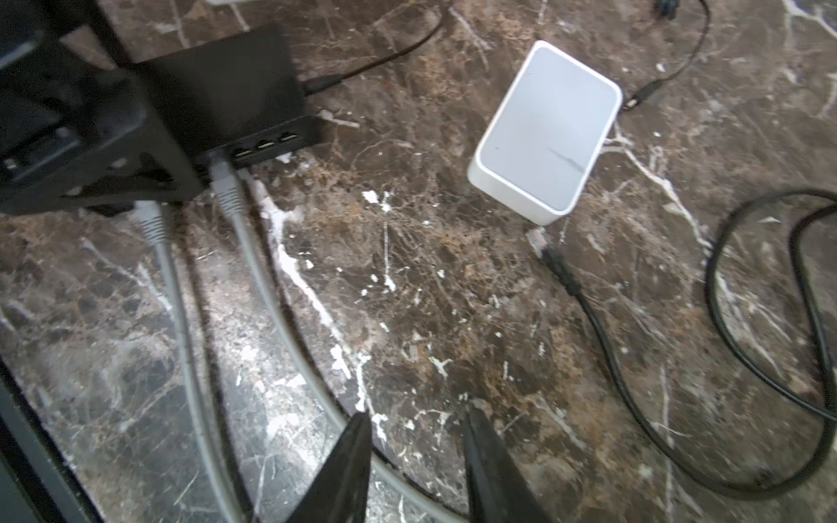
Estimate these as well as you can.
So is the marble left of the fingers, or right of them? right
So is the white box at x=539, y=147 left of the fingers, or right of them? right
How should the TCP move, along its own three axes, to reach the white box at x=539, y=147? right 8.0 centimetres; up 6.2 centimetres; forward 13.7 centimetres
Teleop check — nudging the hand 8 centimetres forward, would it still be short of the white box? yes
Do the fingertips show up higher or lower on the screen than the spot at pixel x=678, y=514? higher
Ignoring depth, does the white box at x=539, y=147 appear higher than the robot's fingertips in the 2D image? yes
